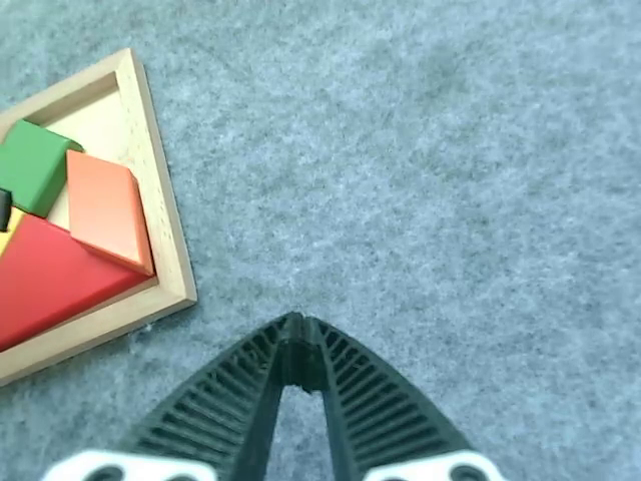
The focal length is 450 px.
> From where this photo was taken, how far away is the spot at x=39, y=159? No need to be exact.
0.19 m
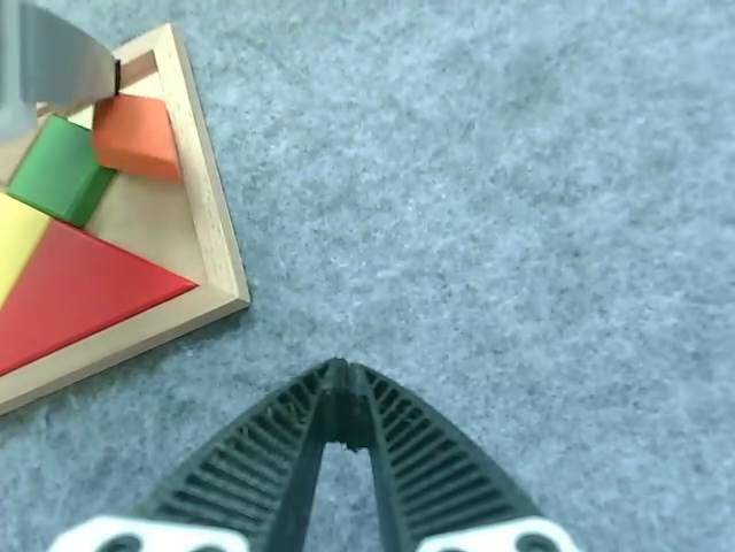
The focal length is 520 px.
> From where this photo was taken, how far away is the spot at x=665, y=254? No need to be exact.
0.14 m
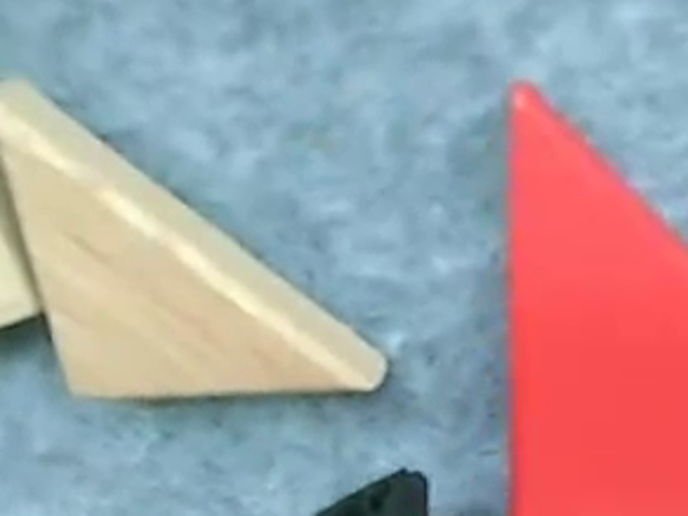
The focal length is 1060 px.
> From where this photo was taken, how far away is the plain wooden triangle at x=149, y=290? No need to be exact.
0.11 m
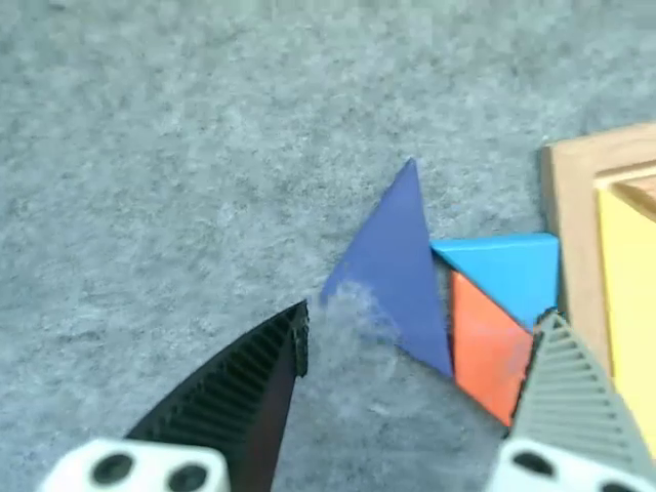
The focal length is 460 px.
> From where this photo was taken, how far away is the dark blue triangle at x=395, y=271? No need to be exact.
0.13 m
